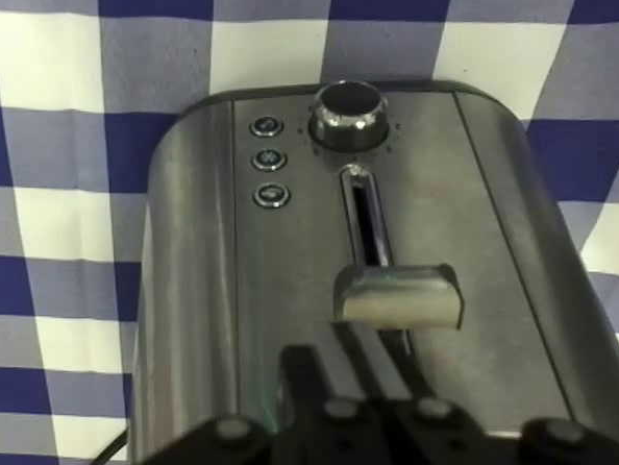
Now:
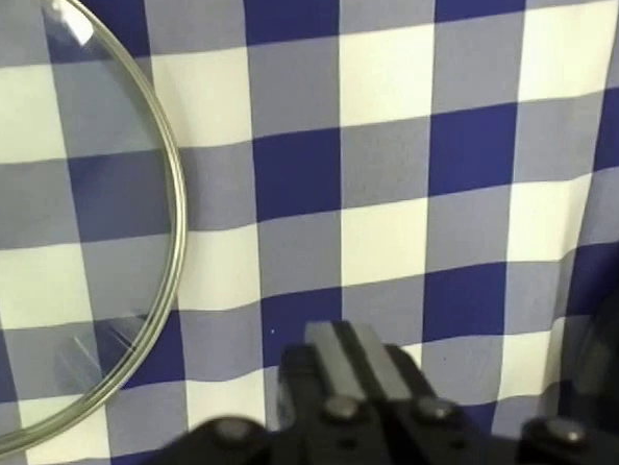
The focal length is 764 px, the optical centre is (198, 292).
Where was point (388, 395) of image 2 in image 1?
on the gripper
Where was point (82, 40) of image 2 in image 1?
out of view
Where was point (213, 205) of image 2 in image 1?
out of view
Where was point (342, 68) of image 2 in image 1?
out of view
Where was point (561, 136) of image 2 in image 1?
out of view
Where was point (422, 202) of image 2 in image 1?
out of view
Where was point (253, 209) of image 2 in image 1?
out of view
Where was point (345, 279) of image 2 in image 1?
out of view
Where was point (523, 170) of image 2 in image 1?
out of view
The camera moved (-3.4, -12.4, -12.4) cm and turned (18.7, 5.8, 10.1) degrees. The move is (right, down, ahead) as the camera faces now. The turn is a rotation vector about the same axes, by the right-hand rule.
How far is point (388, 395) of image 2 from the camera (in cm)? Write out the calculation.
In image 1: it moves with the camera, so can't triangulate
Depth by eye ≈ 13.8 cm
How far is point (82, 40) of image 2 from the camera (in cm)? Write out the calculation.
In image 1: out of view, so can't triangulate
Depth by eye ≈ 32.5 cm
